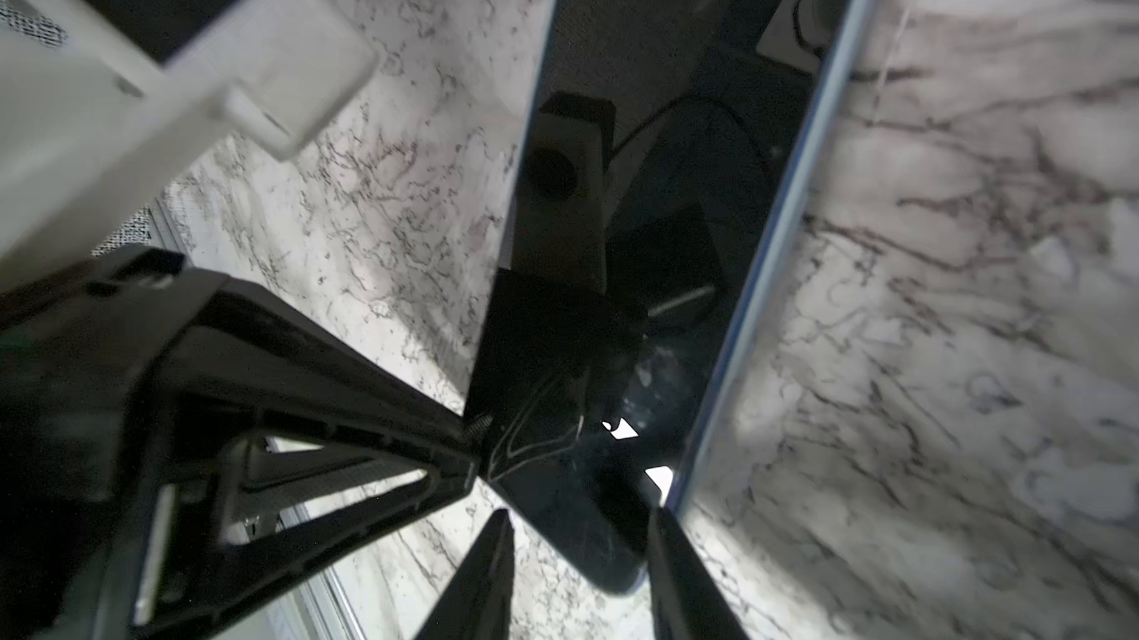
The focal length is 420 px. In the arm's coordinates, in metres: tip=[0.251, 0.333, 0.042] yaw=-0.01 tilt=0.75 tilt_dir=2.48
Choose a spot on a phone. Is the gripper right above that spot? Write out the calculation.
Phone: pixel (647, 262)
Where the gripper would land: (624, 496)
Error right in the image ≈ 0.007 m
Error up in the image ≈ 0.058 m
Image right, in the arm's axes = (cos(yaw), sin(yaw)) = (cos(-0.01), sin(-0.01)) = (1.000, -0.010)
Image up, in the arm's axes = (-sin(yaw), cos(yaw)) = (0.010, 1.000)
Move = error right × image right + error up × image up = 0.007 × (1.000, -0.010) + 0.058 × (0.010, 1.000) = (0.008, 0.058) m
Target = tip + move = (0.251, 0.333) + (0.008, 0.058) = (0.259, 0.391) m
Distance to move = √(0.008² + 0.058²) = 0.059 m
Lined up (within 0.02 m)? 0.059 ≥ 0.02, so no
